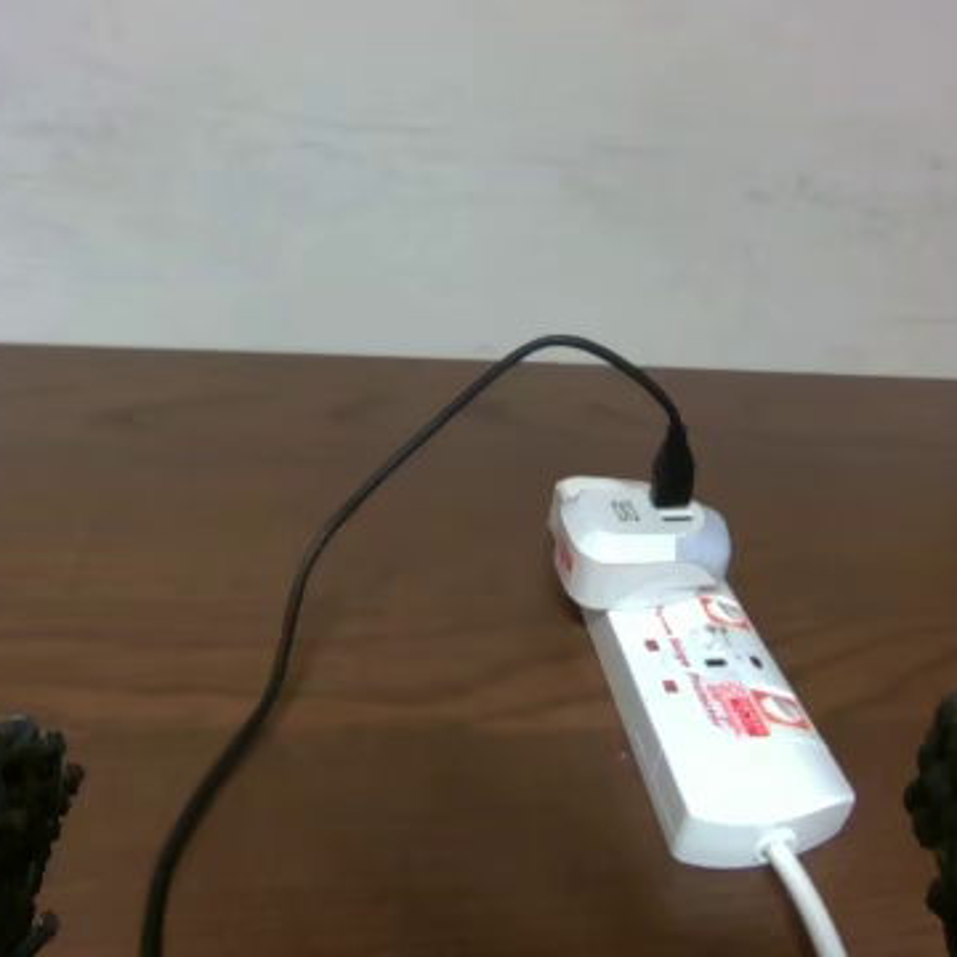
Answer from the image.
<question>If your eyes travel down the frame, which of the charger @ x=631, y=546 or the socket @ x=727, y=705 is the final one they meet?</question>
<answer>the socket</answer>
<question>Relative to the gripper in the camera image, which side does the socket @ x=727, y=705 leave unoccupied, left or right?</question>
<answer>left</answer>
